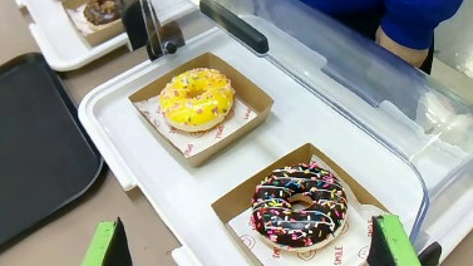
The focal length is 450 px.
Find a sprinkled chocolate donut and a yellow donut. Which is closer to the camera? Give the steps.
Sprinkled chocolate donut: pixel (309, 226), depth ≈ 41.0 cm
Yellow donut: pixel (197, 99), depth ≈ 54.9 cm
Compare the depths: 41.0 < 54.9
Answer: sprinkled chocolate donut
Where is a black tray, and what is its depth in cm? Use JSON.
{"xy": [8, 153], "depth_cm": 54.2}
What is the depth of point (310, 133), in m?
0.540
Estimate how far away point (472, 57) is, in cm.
189.6
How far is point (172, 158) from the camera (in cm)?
52.4
